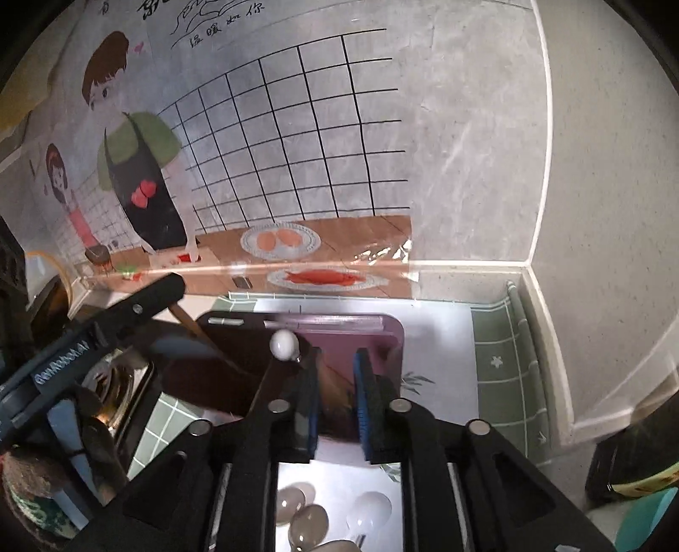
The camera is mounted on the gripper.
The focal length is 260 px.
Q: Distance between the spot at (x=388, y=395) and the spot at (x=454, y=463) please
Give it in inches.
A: 1.4 inches
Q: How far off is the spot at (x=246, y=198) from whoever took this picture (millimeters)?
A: 288 millimeters
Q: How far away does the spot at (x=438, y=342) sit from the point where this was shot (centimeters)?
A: 27.4 centimeters
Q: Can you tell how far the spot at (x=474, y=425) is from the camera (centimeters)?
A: 6.4 centimeters
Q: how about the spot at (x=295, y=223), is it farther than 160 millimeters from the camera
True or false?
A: true
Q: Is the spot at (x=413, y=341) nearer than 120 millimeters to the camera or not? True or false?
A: false
